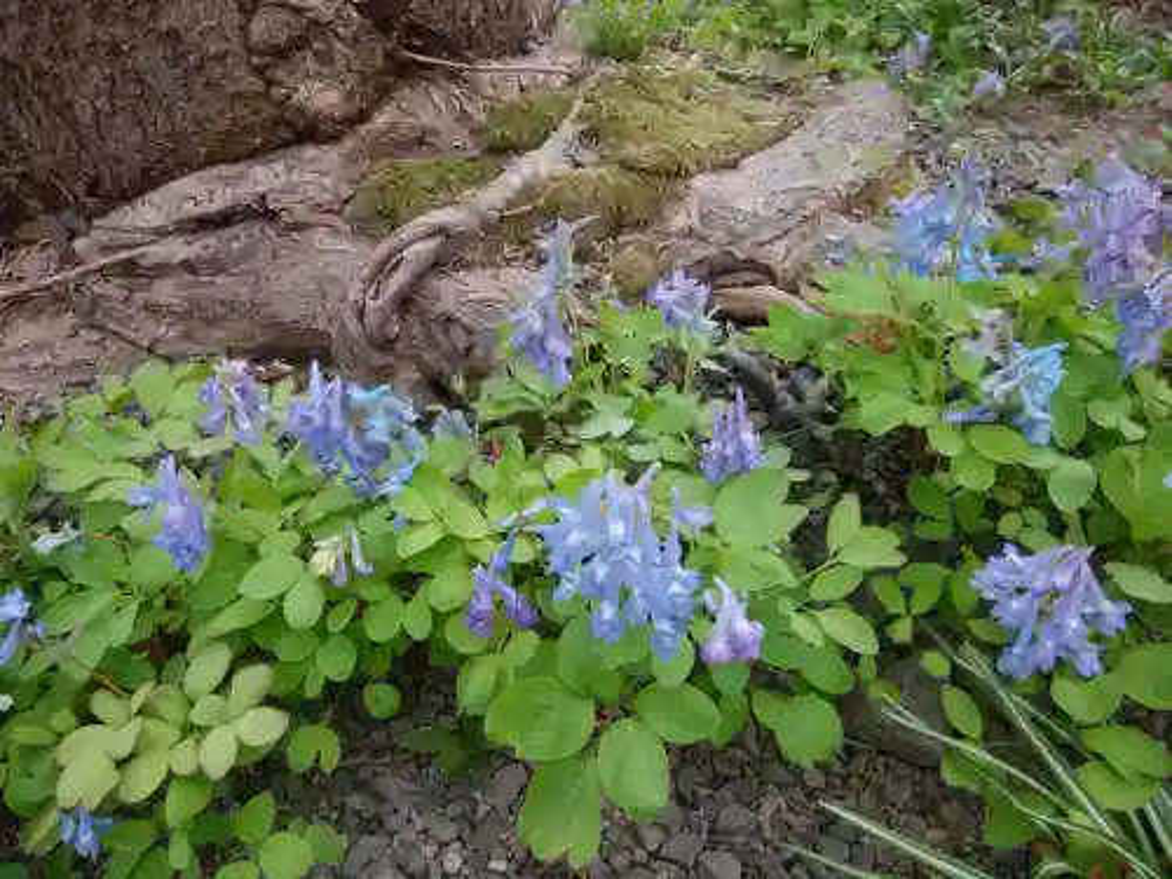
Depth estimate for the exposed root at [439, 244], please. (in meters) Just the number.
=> 0.966
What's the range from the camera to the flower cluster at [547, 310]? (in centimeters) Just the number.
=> 75.7
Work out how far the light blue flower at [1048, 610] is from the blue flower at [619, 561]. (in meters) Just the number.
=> 0.188
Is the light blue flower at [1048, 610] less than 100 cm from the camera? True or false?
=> True
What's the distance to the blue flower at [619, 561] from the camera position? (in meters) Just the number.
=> 0.620
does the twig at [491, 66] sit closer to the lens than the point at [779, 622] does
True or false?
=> False
